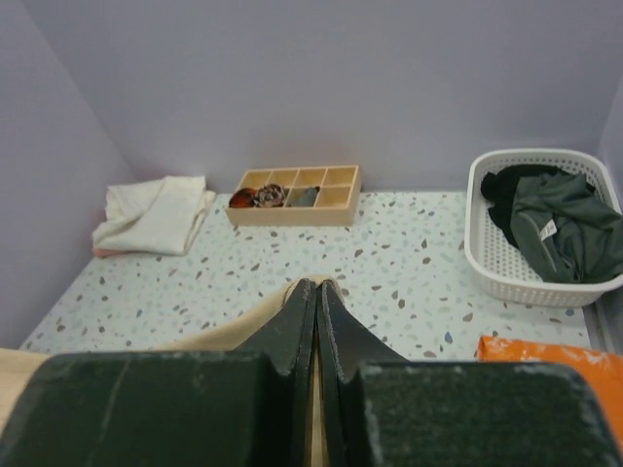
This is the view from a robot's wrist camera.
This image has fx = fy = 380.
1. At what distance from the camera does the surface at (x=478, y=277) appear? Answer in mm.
657
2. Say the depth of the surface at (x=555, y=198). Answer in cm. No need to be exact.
65
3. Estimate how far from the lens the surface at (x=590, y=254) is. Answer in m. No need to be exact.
0.61
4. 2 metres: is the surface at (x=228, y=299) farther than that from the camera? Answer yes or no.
no
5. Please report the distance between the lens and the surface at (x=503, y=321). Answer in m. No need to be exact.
0.64
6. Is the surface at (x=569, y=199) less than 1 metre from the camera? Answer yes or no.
yes
